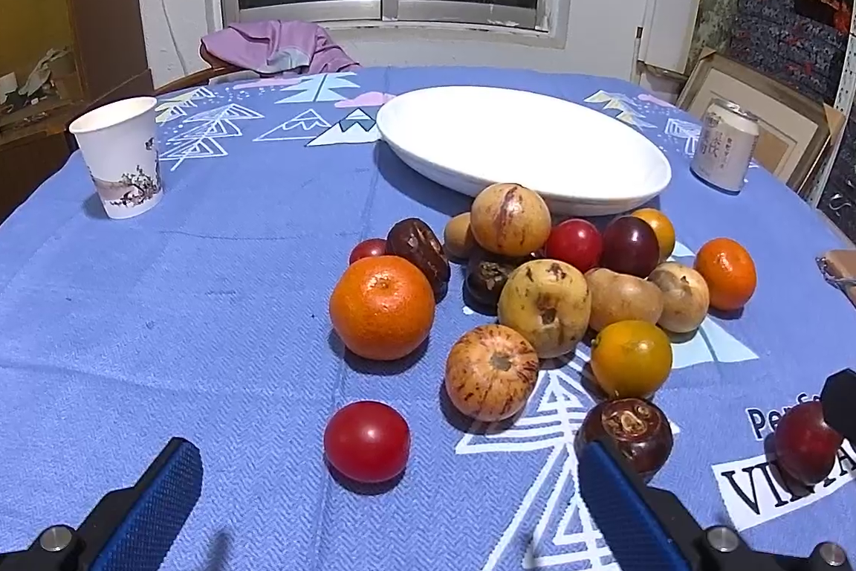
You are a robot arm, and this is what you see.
If I push the paper cup from its left side, will it move toward the centre or away from the centre of the photo?
1: toward the centre 2: away from the centre

1

Facing the camera, which way do I nudge the dark brown fruit at (409, 239) so it gets nearer the paper cup, my right or left?
1: right 2: left

1

Treating the picture as a map oriented with north at the top, which is further south: the small red tomato at (368, 437) or the paper cup?
1: the small red tomato 2: the paper cup

1

